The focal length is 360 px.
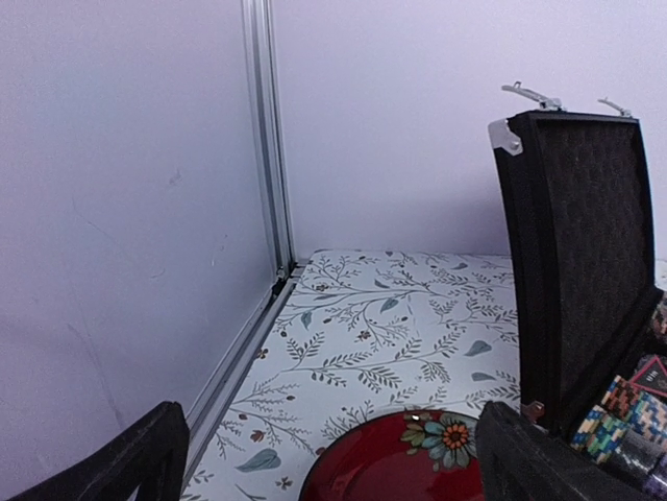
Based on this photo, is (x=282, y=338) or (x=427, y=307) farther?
(x=427, y=307)

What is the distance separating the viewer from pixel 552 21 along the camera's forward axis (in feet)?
1.097

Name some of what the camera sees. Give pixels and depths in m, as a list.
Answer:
- red dish (386, 459): 0.216 m
- open black case (578, 261): 0.210 m

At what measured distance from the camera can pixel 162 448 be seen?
0.256ft

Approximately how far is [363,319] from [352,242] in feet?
0.562

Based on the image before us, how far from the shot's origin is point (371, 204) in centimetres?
49.8

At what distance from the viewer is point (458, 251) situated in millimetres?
501

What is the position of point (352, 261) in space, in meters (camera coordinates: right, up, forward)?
(0.032, -0.022, 0.503)

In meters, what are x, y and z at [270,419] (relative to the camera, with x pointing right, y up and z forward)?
(-0.049, -0.142, 0.266)

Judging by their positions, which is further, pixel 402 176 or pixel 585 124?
pixel 402 176

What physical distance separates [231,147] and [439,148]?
0.872ft

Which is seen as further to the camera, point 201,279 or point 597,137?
point 201,279

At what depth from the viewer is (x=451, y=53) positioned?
1.273ft

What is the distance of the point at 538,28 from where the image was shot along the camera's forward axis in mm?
345

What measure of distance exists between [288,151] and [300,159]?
0.068 feet

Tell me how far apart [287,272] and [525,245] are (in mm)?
408

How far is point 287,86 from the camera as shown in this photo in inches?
17.68

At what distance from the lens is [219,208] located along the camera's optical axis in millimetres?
385
